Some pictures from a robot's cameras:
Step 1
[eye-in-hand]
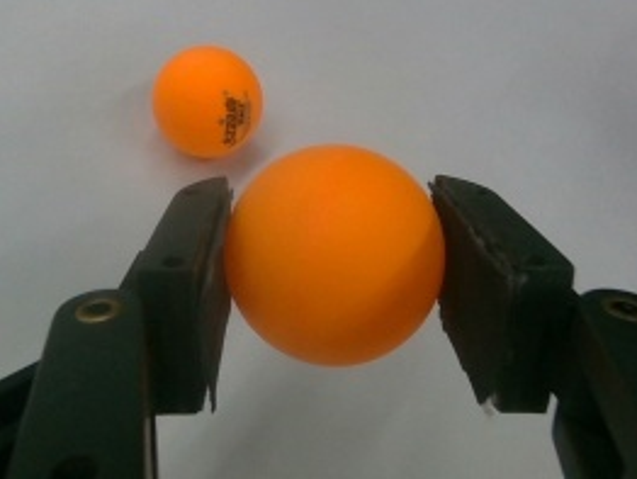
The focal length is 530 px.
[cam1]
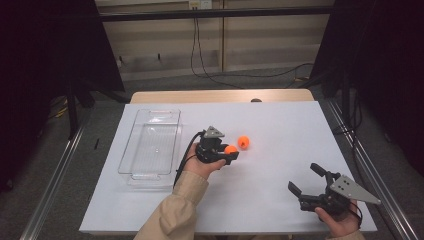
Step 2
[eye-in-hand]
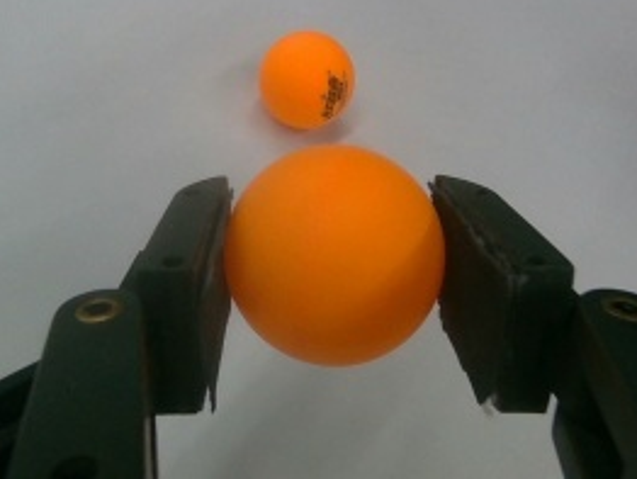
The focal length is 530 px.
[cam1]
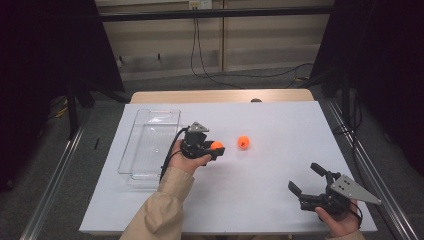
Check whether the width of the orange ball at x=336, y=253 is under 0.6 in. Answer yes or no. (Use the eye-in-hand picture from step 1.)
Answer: No
